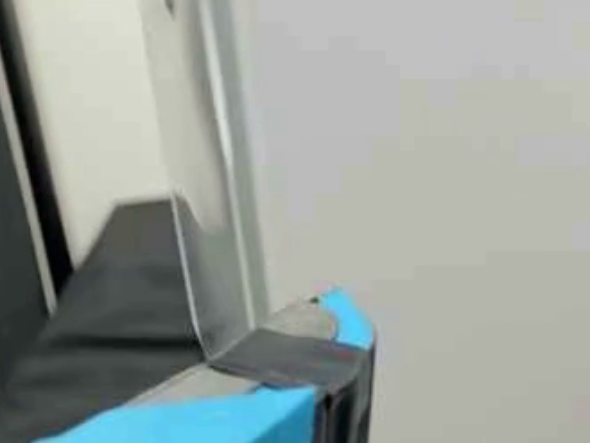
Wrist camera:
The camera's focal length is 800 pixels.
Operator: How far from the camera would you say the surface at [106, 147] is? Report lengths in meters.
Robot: 1.294 m
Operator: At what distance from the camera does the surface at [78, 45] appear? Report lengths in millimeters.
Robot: 1238 mm
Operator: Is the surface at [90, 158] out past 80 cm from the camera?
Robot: yes
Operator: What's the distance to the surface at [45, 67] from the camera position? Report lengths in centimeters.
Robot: 125.5 cm
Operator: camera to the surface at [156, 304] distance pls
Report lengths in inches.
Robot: 25.0 in
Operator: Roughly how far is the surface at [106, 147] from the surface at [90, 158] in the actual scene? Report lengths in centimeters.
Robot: 3.5 cm
